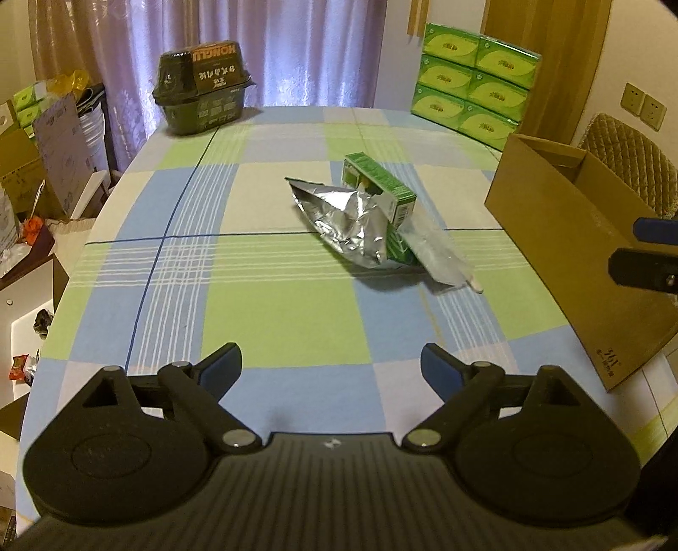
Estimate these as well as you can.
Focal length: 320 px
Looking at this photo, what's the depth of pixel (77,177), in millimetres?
Estimated at 889 mm.
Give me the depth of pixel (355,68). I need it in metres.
About 1.303 m from the camera.
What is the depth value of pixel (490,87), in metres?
It's 0.532 m away.
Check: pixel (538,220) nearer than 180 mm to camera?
no
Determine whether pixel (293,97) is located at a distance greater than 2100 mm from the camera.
no
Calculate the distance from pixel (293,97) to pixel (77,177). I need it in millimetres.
Estimated: 1064 mm.
